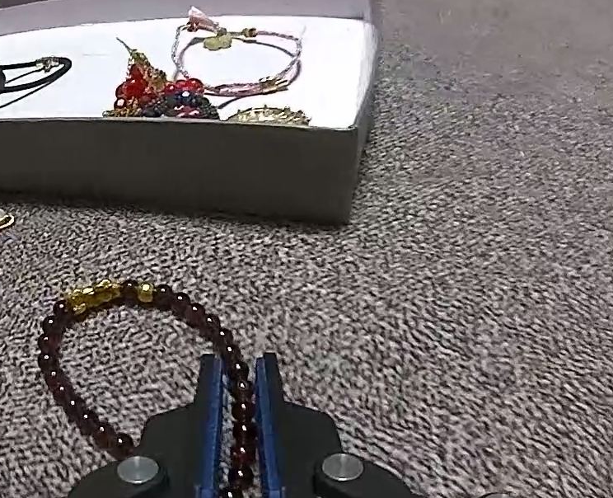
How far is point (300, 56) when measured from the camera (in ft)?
0.837

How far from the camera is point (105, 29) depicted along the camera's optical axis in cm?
30.2

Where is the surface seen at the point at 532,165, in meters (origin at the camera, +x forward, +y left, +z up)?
(0.194, -0.095, 0.034)

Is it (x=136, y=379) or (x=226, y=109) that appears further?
(x=226, y=109)

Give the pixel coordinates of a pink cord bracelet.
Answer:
[239,62]

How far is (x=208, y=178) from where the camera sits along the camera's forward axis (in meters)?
0.158

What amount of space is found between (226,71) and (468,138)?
0.123 m

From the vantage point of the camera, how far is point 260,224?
163 millimetres

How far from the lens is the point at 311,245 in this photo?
0.517 feet

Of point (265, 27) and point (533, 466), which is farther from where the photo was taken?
point (265, 27)

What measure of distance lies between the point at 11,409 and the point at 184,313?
0.179 feet

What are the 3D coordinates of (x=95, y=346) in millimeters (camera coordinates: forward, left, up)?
(126, 56, -27)

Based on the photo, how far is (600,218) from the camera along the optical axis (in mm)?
170

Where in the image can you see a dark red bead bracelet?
[107,359]

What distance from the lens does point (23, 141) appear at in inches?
6.15

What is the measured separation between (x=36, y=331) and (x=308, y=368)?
77 millimetres

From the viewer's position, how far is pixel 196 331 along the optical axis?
13.2cm

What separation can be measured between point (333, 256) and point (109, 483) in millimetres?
98

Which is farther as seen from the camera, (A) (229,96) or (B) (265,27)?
(B) (265,27)
